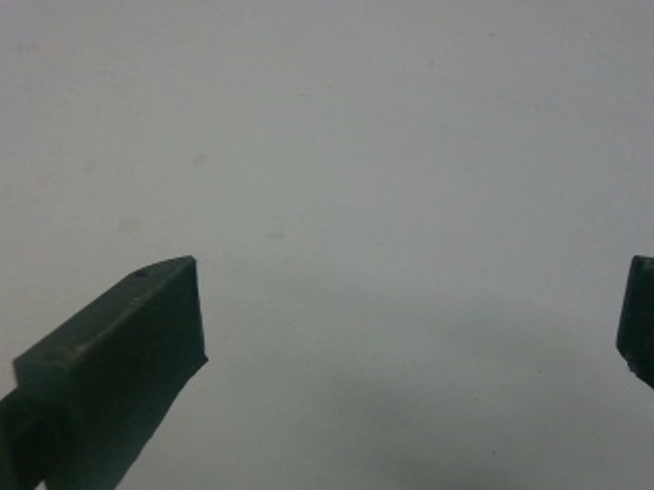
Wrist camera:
The spot at pixel (266, 86) lies at roughly 0.246 m from the camera.
The spot at pixel (546, 84) lies at a distance from the spot at pixel (266, 86) of about 0.155 m.
In this image, the depth of the spot at pixel (546, 84) is roughly 0.236 m.
The actual distance between the spot at pixel (276, 35) and the spot at pixel (197, 450) is close to 0.241 m.
The estimated depth of the spot at pixel (301, 270) from the camera is 0.170 m.
